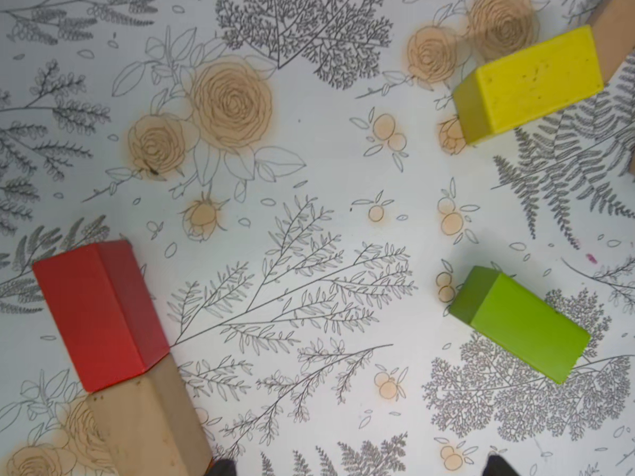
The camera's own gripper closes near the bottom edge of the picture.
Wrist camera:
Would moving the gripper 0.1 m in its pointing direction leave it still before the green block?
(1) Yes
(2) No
2
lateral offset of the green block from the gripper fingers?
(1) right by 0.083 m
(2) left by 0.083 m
1
